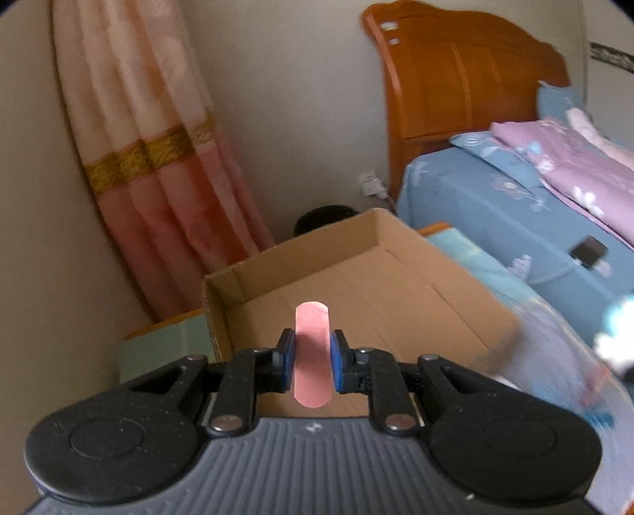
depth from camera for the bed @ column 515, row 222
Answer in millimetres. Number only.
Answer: 639
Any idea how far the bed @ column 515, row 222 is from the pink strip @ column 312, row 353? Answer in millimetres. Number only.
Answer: 744
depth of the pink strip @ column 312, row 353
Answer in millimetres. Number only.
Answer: 148
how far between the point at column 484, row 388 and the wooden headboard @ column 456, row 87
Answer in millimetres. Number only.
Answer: 1234
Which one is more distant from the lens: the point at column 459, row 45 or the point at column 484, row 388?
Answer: point at column 459, row 45
